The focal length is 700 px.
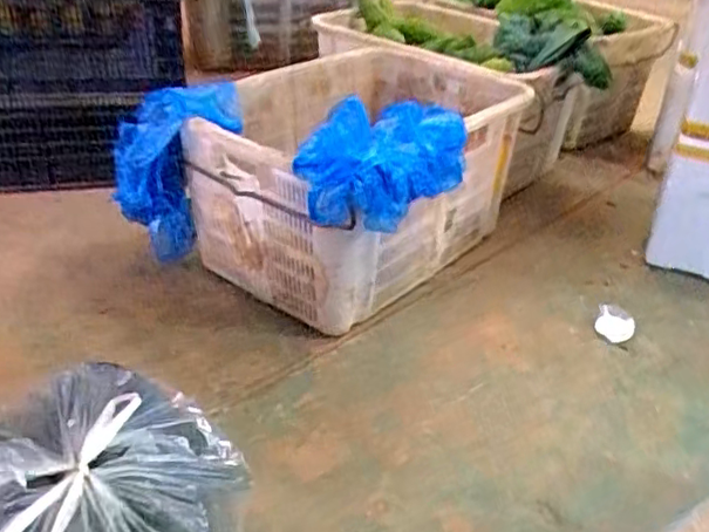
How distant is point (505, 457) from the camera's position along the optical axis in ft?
3.51

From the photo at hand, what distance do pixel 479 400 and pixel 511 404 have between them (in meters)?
0.05

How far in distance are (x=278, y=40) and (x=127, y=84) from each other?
777mm

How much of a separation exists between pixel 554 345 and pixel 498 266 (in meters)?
0.29

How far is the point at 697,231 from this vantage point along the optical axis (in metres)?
1.51

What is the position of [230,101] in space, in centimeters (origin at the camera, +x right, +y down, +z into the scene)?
(-21.4, -28.5, 121.7)

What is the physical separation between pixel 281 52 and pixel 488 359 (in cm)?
131.4

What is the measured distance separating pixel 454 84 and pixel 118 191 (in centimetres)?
80.5

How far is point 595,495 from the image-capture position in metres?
1.00

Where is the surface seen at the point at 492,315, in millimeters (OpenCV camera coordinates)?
(281, 101, 1401)

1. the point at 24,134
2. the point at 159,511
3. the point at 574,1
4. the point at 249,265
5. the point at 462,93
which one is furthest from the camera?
the point at 574,1

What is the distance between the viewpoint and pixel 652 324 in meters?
1.41

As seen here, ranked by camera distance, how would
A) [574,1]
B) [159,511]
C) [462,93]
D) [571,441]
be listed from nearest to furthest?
[159,511]
[571,441]
[462,93]
[574,1]

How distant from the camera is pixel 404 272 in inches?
52.85

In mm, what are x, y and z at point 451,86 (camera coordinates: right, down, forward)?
(232, -429, 1647)

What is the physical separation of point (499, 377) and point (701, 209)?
65.2 cm

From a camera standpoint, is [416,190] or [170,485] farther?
[416,190]

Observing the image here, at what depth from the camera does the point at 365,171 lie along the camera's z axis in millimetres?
1061

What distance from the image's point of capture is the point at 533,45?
5.461 feet

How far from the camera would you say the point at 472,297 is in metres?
1.46

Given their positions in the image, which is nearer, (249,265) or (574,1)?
(249,265)

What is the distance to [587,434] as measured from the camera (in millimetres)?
1128

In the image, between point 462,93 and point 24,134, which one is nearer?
point 24,134
